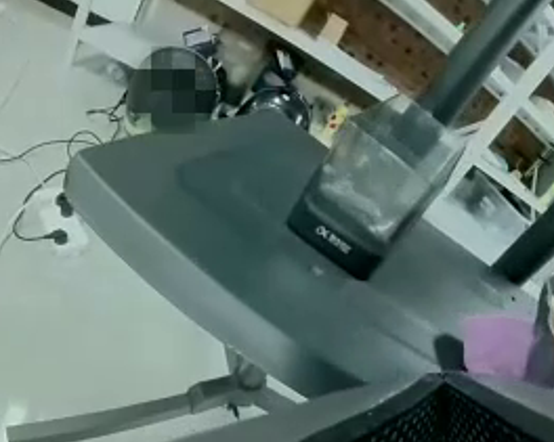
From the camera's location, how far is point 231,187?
0.23 metres

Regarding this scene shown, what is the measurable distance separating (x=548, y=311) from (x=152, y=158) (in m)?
0.25

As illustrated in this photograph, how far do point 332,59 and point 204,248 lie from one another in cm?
140.0

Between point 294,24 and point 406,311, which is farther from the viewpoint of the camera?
point 294,24

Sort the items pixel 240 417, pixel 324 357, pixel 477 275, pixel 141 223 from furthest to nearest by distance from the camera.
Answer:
pixel 240 417 > pixel 477 275 > pixel 141 223 > pixel 324 357

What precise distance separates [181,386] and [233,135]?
63.5 cm

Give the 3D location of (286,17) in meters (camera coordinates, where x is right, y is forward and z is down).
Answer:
(-0.024, 1.271, -0.848)

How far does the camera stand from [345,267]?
0.21 metres

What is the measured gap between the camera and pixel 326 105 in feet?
6.49

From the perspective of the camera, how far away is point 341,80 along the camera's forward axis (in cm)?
196.6

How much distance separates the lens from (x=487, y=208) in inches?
73.15

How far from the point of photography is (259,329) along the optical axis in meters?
0.16

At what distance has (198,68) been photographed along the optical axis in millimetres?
1132

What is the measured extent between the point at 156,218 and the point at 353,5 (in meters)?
2.06

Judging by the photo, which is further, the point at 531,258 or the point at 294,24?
the point at 294,24

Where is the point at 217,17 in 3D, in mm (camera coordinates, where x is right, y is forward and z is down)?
(-454, 1898, -1210)

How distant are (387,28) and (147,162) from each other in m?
2.06

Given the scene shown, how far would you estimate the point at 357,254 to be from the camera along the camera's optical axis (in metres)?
0.20

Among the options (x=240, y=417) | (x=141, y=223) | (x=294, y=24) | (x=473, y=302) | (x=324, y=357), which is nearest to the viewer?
(x=324, y=357)

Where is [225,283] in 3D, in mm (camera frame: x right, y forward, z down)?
(-26, 170, 31)

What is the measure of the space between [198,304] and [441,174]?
6.00 inches

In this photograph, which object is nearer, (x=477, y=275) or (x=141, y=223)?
(x=141, y=223)

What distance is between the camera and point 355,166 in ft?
0.59
